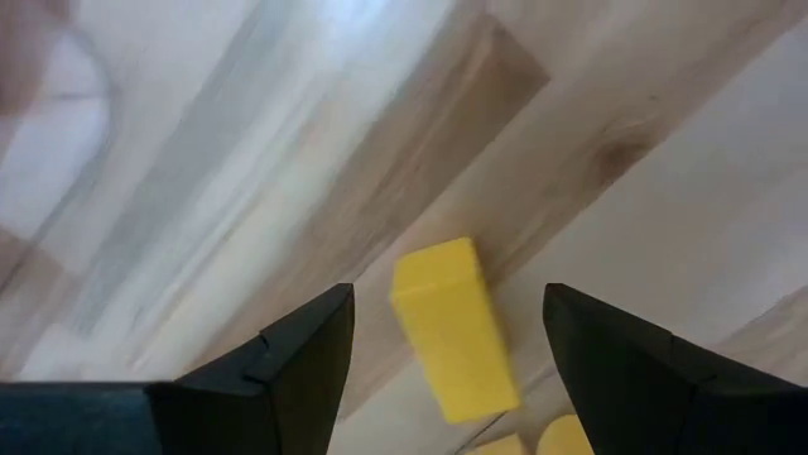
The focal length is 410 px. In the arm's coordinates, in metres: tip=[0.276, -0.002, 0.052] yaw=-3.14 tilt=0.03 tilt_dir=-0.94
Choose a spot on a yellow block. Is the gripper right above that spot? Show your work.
Yellow block: pixel (442, 302)
Going straight down, the gripper lands at: (440, 261)
Gap right in the image ≈ 0.001 m
Gap up in the image ≈ -0.011 m
Image right, in the arm's axes = (cos(yaw), sin(yaw)) = (cos(-3.14), sin(-3.14)) = (-1.000, -0.002)
Image up, in the arm's axes = (-sin(yaw), cos(yaw)) = (0.002, -1.000)
Move = gap right × image right + gap up × image up = 0.001 × (-1.000, -0.002) + (-0.011) × (0.002, -1.000) = (-0.001, 0.011) m
New position = tip + move = (0.276, -0.002) + (-0.001, 0.011) = (0.275, 0.009) m
Length of the move = √((-0.001)² + 0.011²) = 0.011 m
Lined up (within 0.02 m)? 0.011 < 0.02, so yes
